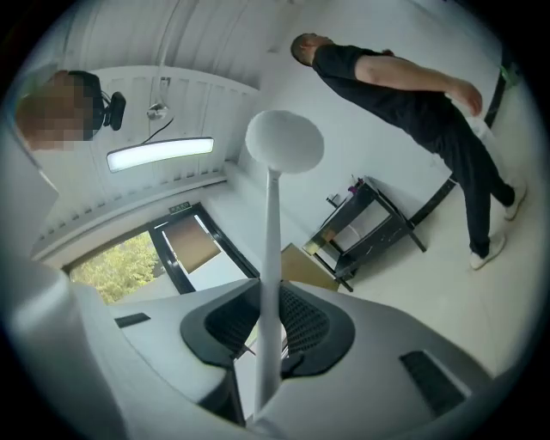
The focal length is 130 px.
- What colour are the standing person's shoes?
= White.
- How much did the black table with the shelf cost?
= Can't tell from the photo.
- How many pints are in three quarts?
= There are six pints in three quarts.
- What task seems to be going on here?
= It's not clear, but a white rod with a rounded end is being held up in a room while a person stands nearby.
- How far back from the lens is the spot at (271, 276) in millimeters? Just the number.
= 108
- How far do you reckon the spot at (271, 276) is from pixel (193, 177) in millimeters? Just the number.
= 2501
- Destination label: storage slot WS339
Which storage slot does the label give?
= WS339.
- Looking at this photo, what's the depth of pixel (254, 123) in millimeters? Just the number.
= 138
